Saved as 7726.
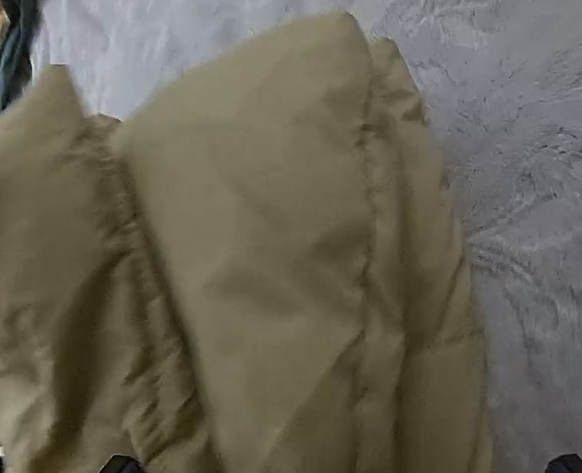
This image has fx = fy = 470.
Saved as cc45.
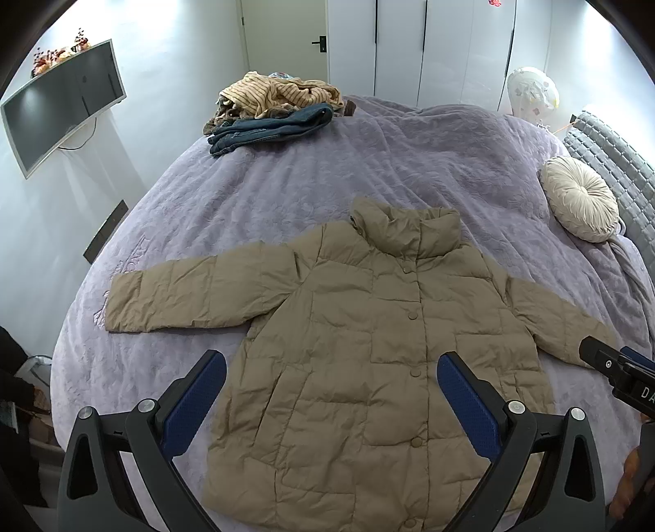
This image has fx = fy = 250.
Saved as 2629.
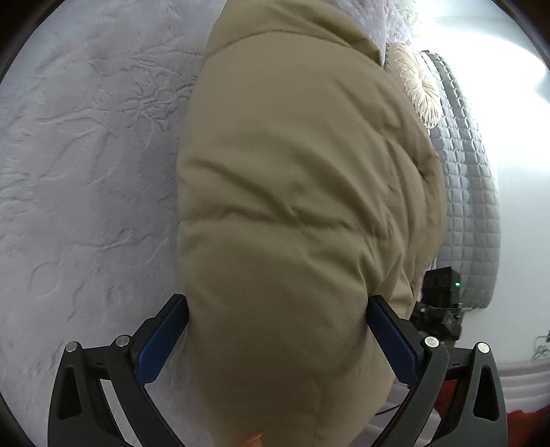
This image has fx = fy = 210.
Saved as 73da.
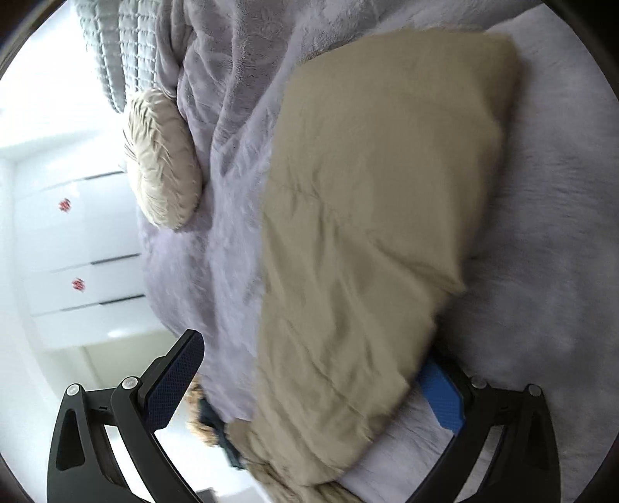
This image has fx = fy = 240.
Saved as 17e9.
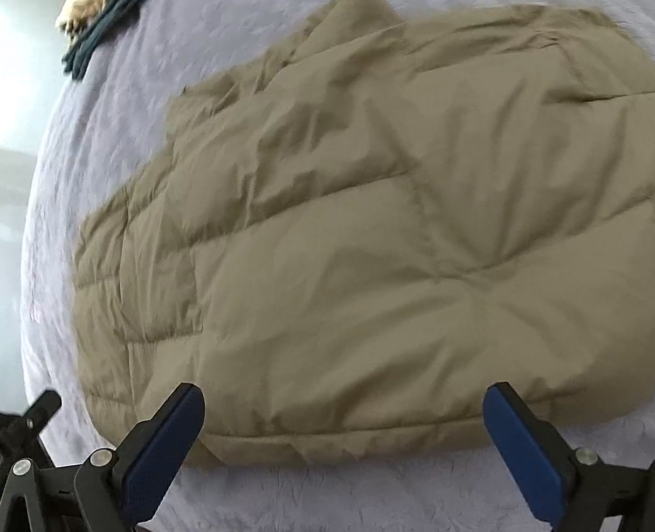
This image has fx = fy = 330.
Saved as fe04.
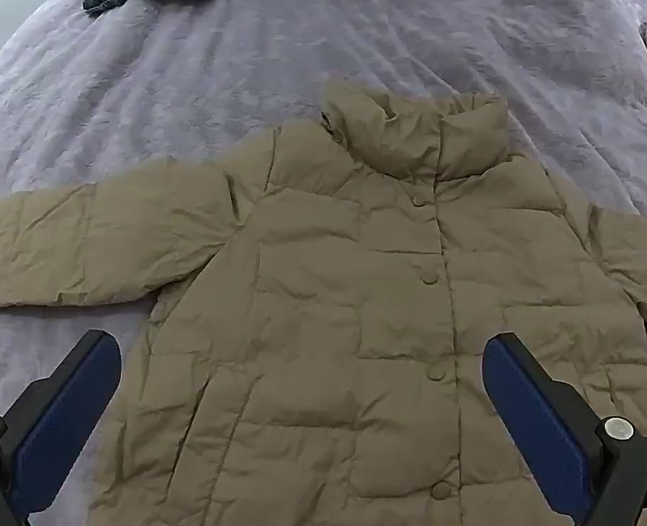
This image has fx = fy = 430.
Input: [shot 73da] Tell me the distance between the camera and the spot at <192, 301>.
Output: approx. 57.6 centimetres
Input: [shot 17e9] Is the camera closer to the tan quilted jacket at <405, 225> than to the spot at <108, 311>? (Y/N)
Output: Y
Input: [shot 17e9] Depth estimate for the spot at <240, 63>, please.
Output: approx. 34.1 centimetres
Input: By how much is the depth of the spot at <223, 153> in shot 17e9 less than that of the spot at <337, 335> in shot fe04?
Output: 17.3 centimetres
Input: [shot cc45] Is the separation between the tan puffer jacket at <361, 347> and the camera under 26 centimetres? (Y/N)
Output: N
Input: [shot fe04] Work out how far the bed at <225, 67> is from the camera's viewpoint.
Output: approx. 58.2 centimetres
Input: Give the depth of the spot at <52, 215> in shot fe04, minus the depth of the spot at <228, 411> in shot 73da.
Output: -38.2 centimetres
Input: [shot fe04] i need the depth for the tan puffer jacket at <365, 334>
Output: approx. 37.6 centimetres
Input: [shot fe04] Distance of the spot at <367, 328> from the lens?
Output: approx. 38.1 centimetres
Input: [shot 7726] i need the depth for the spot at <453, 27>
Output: approx. 15.8 centimetres
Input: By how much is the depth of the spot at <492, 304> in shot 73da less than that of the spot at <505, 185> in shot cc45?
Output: 50.9 centimetres
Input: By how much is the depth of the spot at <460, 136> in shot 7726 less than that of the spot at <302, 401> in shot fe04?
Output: 17.6 centimetres
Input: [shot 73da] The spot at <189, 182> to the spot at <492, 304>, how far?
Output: approx. 52.5 centimetres
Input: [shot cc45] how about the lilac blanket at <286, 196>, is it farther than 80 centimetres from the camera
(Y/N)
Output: N
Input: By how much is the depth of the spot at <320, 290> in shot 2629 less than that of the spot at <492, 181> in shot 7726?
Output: 5.6 centimetres
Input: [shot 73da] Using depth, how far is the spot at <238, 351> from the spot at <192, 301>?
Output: approx. 21.2 centimetres
